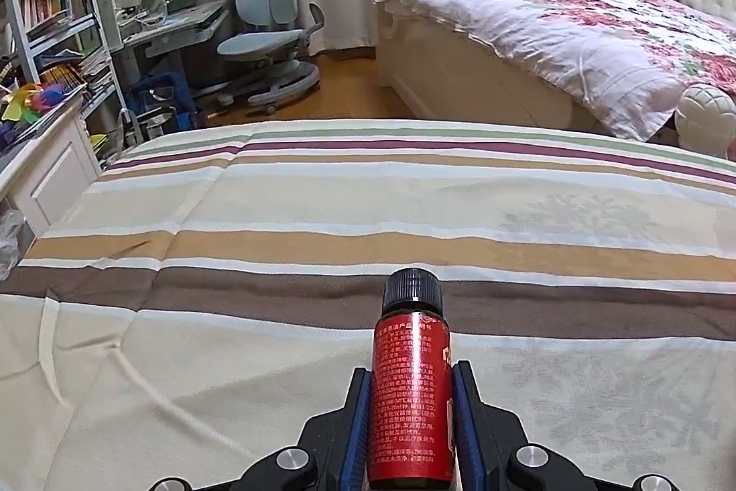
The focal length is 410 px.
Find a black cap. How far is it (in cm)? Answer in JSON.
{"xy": [413, 286], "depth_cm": 12.6}
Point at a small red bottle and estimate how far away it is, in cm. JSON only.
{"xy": [410, 434], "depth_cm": 9.6}
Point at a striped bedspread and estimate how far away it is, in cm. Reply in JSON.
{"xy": [198, 307], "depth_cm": 17.3}
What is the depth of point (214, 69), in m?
2.055
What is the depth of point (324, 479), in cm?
7.4
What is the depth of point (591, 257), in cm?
19.0
